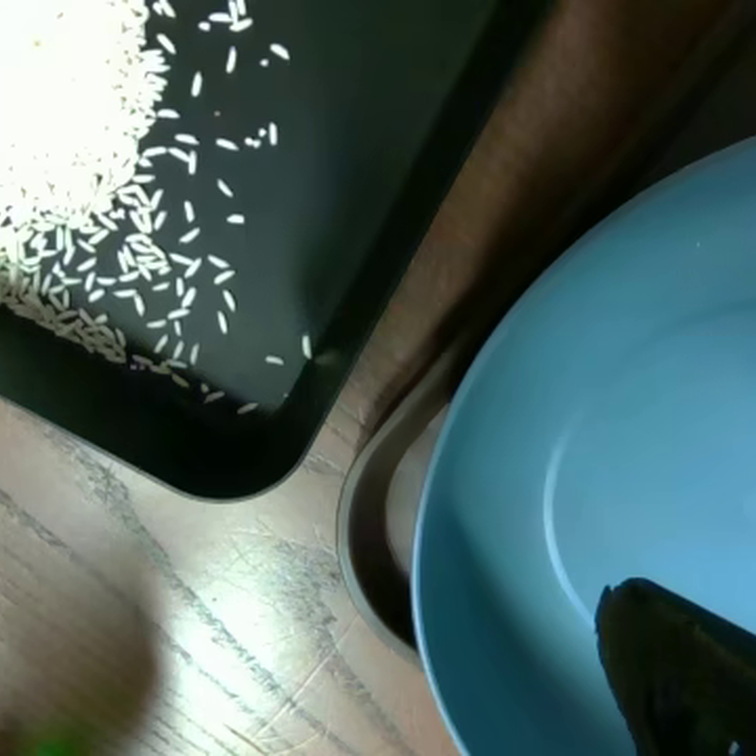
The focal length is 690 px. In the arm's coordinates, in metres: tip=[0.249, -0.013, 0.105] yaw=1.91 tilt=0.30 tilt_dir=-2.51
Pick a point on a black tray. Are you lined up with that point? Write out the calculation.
Black tray: pixel (383, 93)
Going straight down, the gripper lands at: (302, 458)
Error right in the picture ~ 0.018 m
Error up in the picture ~ 0.094 m
Picture right, in the arm's axes = (cos(yaw), sin(yaw)) = (cos(1.91), sin(1.91)) = (-0.333, 0.943)
Picture up, in the arm's axes = (-sin(yaw), cos(yaw)) = (-0.943, -0.333)
Move = error right * picture right + error up * picture up = 0.018 * (-0.333, 0.943) + 0.094 * (-0.943, -0.333) = (-0.095, -0.014) m
Goal = tip + move = (0.249, -0.013) + (-0.095, -0.014) = (0.154, -0.027) m
Distance to move = sqrt((-0.095)**2 + (-0.014)**2) = 0.096 m
Lined up (within 0.02 m)? 0.096 >= 0.02, so no
